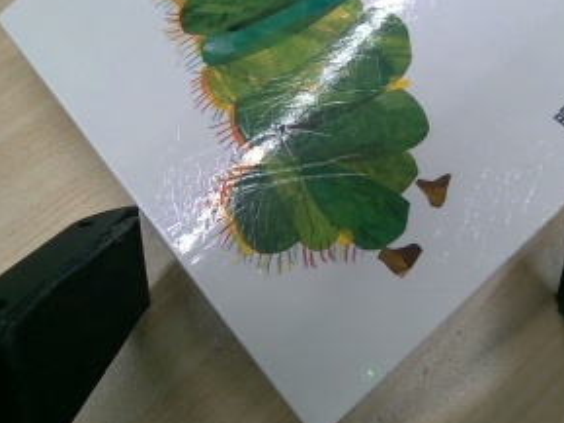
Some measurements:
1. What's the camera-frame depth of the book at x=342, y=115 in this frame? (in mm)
87
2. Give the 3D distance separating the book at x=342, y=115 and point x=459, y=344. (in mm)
55
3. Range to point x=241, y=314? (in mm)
83
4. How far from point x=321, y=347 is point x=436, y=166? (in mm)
39
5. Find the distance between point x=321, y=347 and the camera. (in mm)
76
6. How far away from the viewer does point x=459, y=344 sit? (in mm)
90
